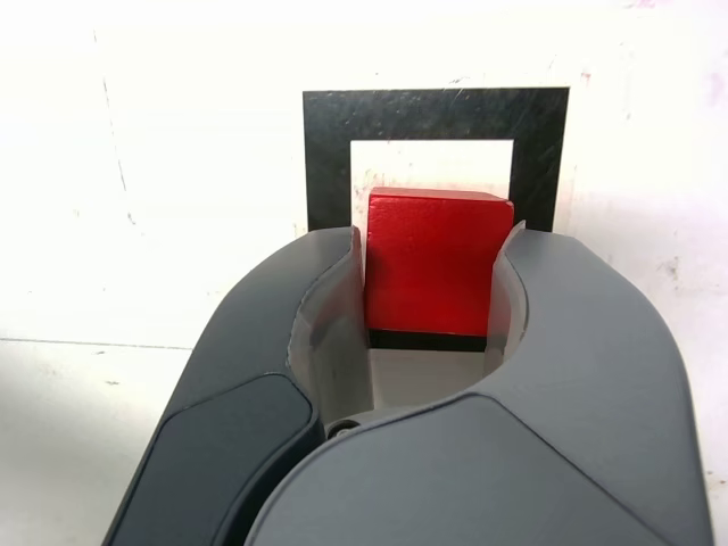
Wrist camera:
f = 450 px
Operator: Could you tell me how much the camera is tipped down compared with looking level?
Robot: 72 deg
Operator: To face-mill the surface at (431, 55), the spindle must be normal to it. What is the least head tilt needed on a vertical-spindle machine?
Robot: 0 deg
